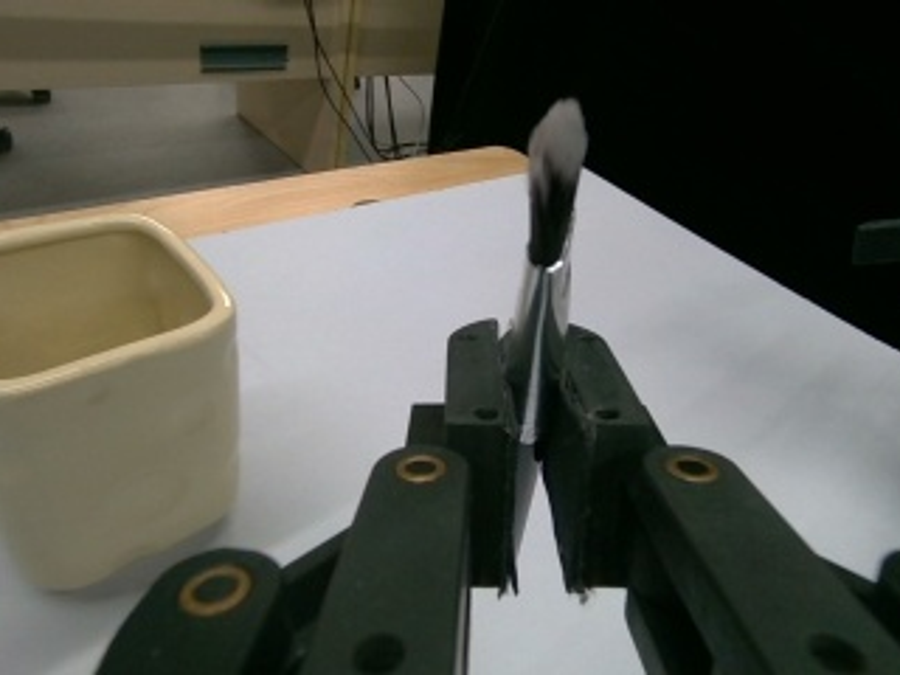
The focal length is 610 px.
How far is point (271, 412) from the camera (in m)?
0.309
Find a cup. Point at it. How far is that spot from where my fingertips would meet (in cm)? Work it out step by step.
Where the fingertips would meet: pixel (510, 378), depth ≈ 11.4 cm
Cup: pixel (71, 316), depth ≈ 23.2 cm
Forward = object depth - fingertip depth = 23.2 - 11.4 = 11.8 cm
Right of the fingertips ≈ -15.8 cm
Down from the fingertips ≈ -1.6 cm
Straight-line distance = √(forward² + right² + down²) = √(11.8² + (-15.8)² + (-1.6)²) = 19.8 cm
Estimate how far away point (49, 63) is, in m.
1.168
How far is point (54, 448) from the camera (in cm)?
17.4
